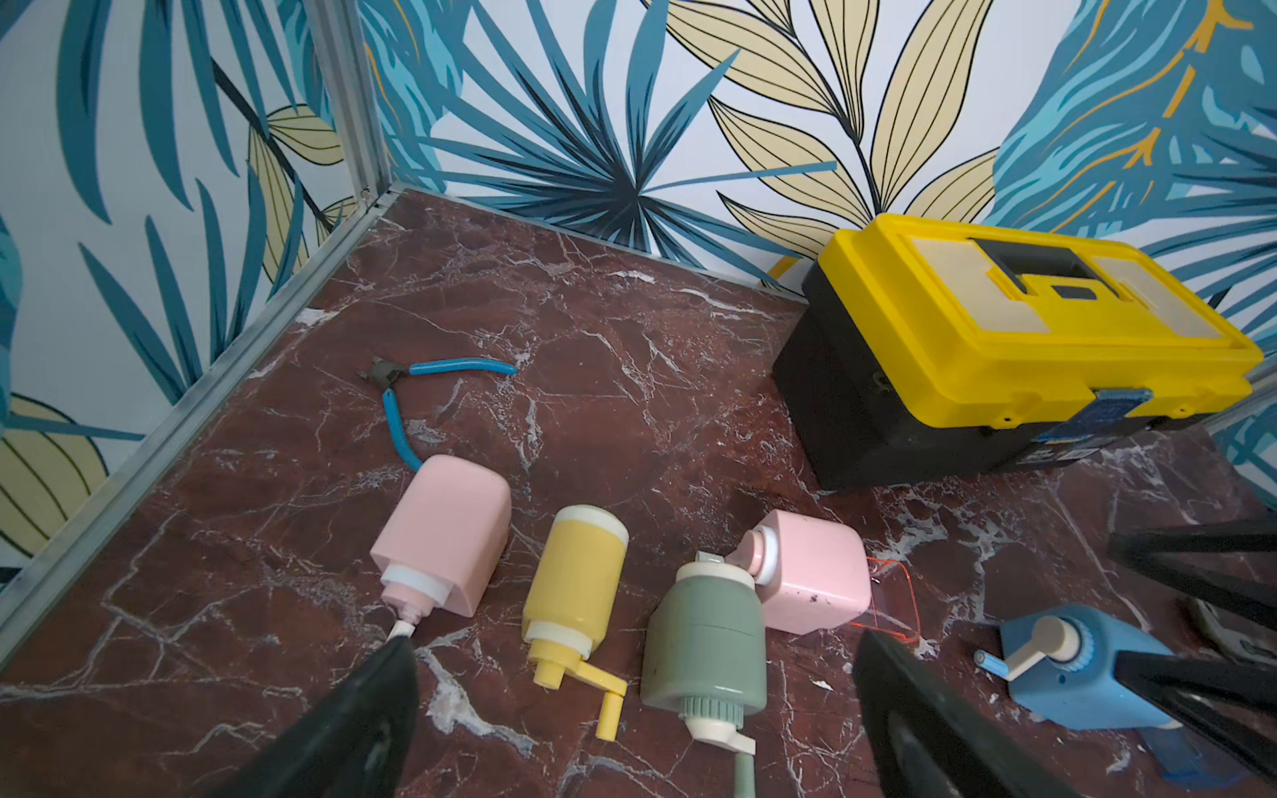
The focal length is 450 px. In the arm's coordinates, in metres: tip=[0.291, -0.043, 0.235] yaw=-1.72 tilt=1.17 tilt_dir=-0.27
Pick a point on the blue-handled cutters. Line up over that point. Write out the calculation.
Blue-handled cutters: at (388, 374)
Spot straight below the gripper: (534, 735)
Error right in the image ≈ -0.151 m
Error up in the image ≈ 0.225 m
Image right, in the arm's axes = (cos(yaw), sin(yaw)) = (cos(-1.72), sin(-1.72)) = (-0.149, -0.989)
Image up, in the arm's axes = (-sin(yaw), cos(yaw)) = (0.989, -0.149)
Move = error right * image right + error up * image up = -0.151 * (-0.149, -0.989) + 0.225 * (0.989, -0.149) = (0.245, 0.116) m
Goal = tip + move = (0.291, -0.043) + (0.245, 0.116) = (0.536, 0.073) m
Distance to move = sqrt(0.245^2 + 0.116^2) = 0.271 m
Lined up already (within 0.02 m)? 0.271 >= 0.02, so no
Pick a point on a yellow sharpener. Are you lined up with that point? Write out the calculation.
Yellow sharpener: at (576, 573)
Spot straight below the gripper: (534, 735)
Error right in the image ≈ 0.006 m
Error up in the image ≈ 0.062 m
Image right, in the arm's axes = (cos(yaw), sin(yaw)) = (cos(-1.72), sin(-1.72)) = (-0.149, -0.989)
Image up, in the arm's axes = (-sin(yaw), cos(yaw)) = (0.989, -0.149)
Move = error right * image right + error up * image up = 0.006 * (-0.149, -0.989) + 0.062 * (0.989, -0.149) = (0.060, -0.015) m
Goal = tip + move = (0.291, -0.043) + (0.060, -0.015) = (0.351, -0.058) m
Distance to move = sqrt(0.060^2 + (-0.015)^2) = 0.062 m
Lined up (within 0.02 m)? 0.062 >= 0.02, so no
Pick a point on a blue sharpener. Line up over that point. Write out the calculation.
Blue sharpener: at (1077, 690)
Spot straight below the gripper: (534, 735)
Error right in the image ≈ 0.354 m
Error up in the image ≈ 0.023 m
Image right, in the arm's axes = (cos(yaw), sin(yaw)) = (cos(-1.72), sin(-1.72)) = (-0.149, -0.989)
Image up, in the arm's axes = (-sin(yaw), cos(yaw)) = (0.989, -0.149)
Move = error right * image right + error up * image up = 0.354 * (-0.149, -0.989) + 0.023 * (0.989, -0.149) = (-0.030, -0.354) m
Goal = tip + move = (0.291, -0.043) + (-0.030, -0.354) = (0.261, -0.397) m
Distance to move = sqrt((-0.030)^2 + (-0.354)^2) = 0.355 m
Lined up already (within 0.02 m)? 0.355 >= 0.02, so no
